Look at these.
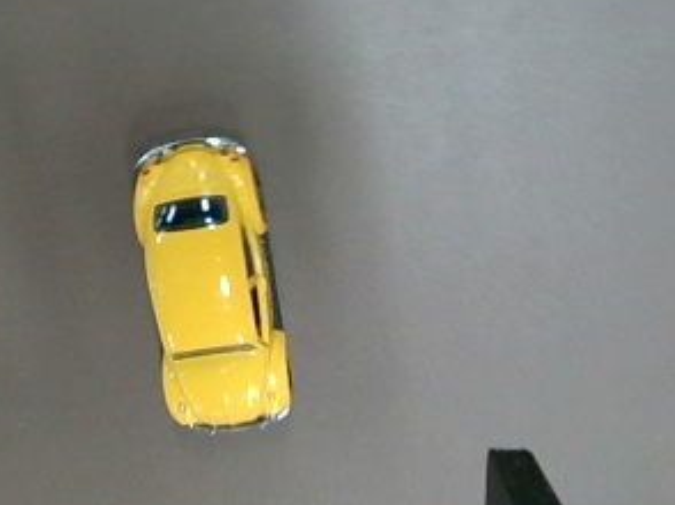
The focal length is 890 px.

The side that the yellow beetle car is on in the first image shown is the left.
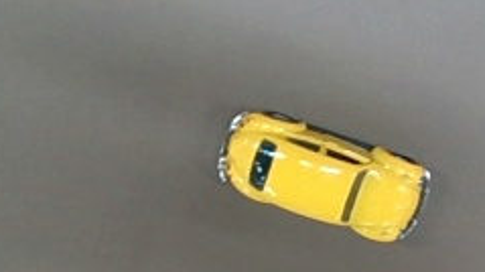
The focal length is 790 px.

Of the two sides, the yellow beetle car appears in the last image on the right.
